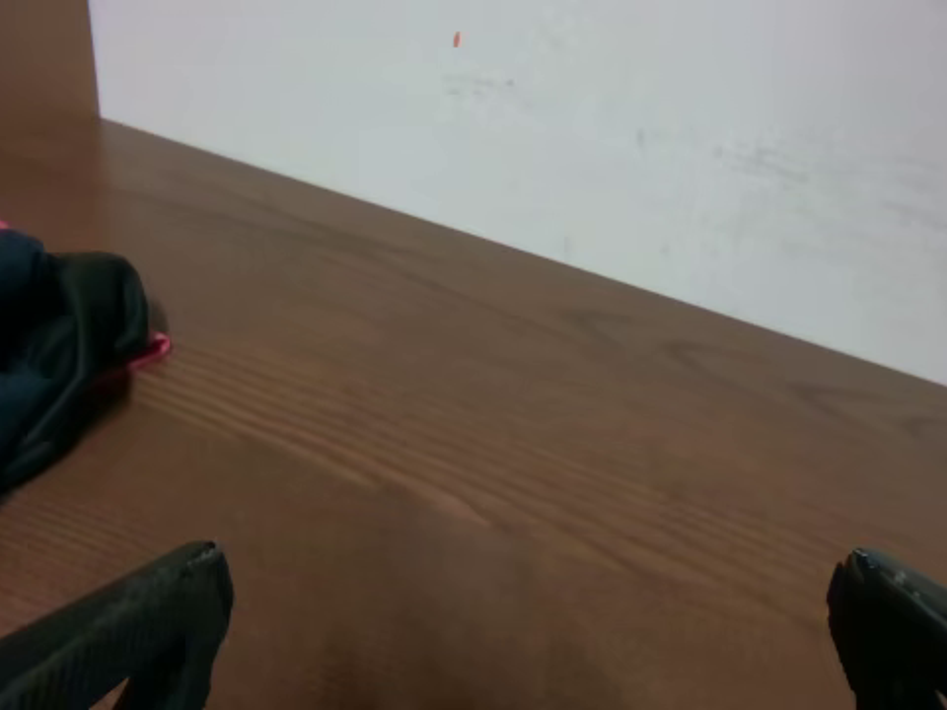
Query: How far must I translate sideways so my jaws align with the garment @ <22, 316>? Measure in cm. Use a full sentence.
Result: Taken left-right from the claw, the garment @ <22, 316> is located 24.0 centimetres to the left.
Query: Along the gripper's pointing direction, would the garment @ <22, 316> lie beyond a 40 centimetres advance? (Y/N)
Result: N
